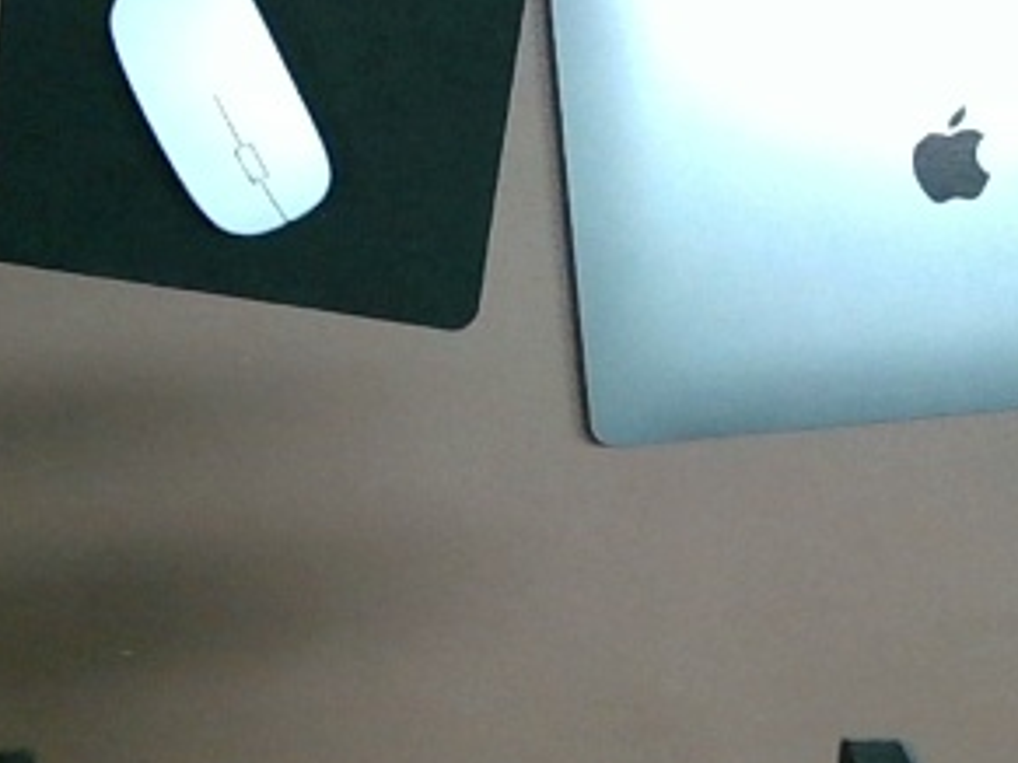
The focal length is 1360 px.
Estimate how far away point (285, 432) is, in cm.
55.6
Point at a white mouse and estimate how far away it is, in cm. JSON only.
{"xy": [190, 36], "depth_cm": 51.7}
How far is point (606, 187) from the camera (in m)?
0.543
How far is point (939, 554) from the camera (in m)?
0.563
